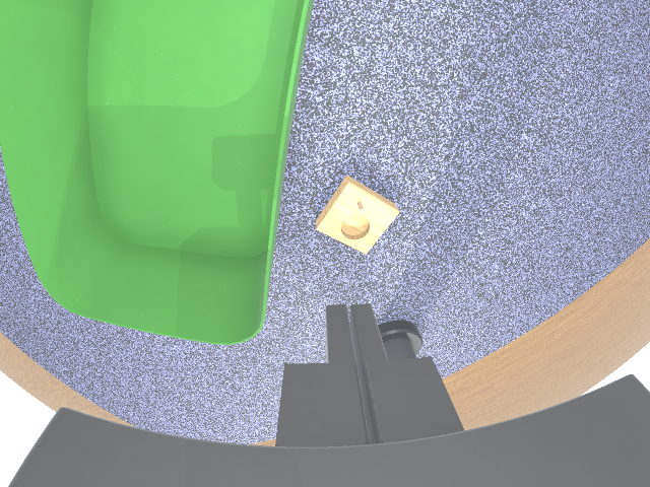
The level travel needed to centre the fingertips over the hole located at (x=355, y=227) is 79 mm.
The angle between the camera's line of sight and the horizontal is 57°.
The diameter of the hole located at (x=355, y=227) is 30 mm.
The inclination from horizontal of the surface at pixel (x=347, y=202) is 0°.
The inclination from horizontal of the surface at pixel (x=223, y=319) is 90°.
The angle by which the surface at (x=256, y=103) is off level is 0°.
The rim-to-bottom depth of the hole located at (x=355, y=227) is 9 mm.
